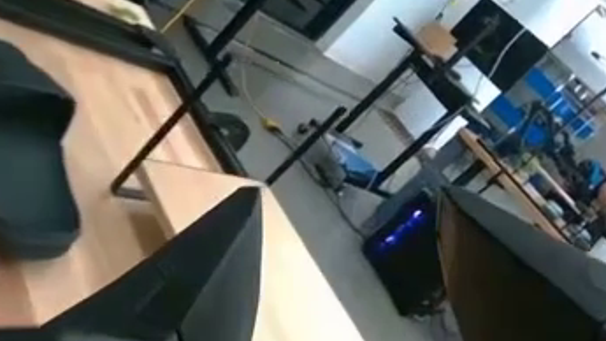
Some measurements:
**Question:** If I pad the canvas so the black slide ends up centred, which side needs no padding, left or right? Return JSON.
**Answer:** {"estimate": "right"}

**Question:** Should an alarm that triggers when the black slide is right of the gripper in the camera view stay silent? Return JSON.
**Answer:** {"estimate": "yes"}

